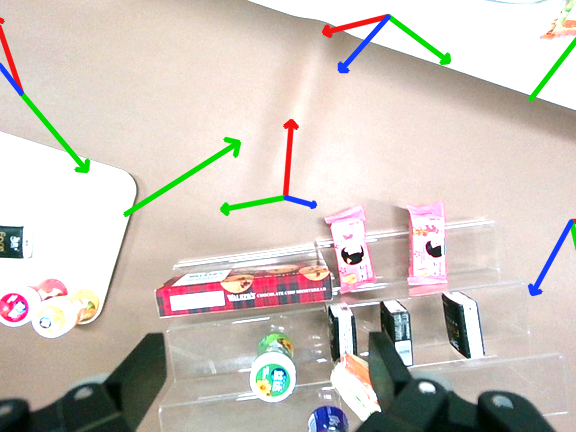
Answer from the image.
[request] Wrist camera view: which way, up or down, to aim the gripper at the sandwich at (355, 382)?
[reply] down
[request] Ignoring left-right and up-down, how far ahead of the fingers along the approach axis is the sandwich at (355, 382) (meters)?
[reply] 0.225 metres
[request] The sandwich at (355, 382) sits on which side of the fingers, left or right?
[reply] right
